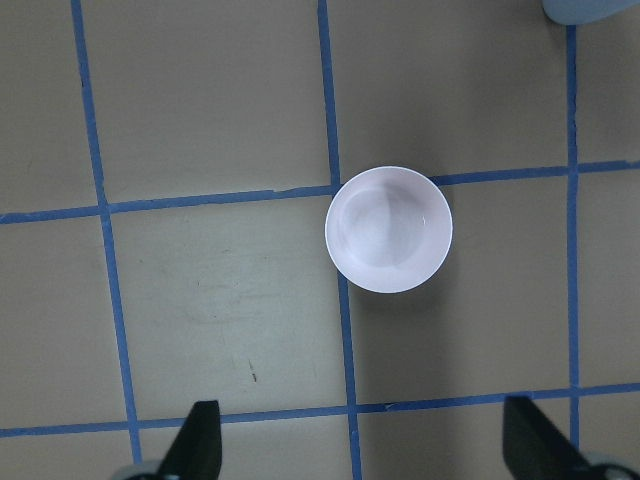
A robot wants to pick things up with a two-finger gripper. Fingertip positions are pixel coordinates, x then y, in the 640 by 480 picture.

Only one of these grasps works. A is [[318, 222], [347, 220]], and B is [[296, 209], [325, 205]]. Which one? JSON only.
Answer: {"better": "A", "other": "finger_hits_object"}

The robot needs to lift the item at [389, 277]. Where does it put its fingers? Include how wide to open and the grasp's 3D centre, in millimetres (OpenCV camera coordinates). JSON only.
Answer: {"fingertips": [[403, 226], [468, 220]], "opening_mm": 64, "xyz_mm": [112, -18, 462]}

